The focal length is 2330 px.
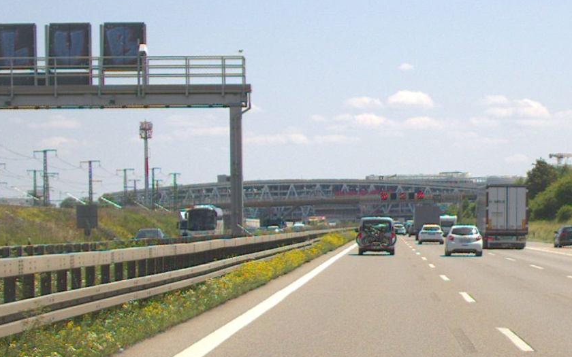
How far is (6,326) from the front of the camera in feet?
69.4

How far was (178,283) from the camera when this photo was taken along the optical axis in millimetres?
35727

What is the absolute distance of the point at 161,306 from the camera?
32.5 meters

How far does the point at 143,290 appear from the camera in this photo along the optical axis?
1260 inches

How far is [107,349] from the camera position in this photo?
78.1ft
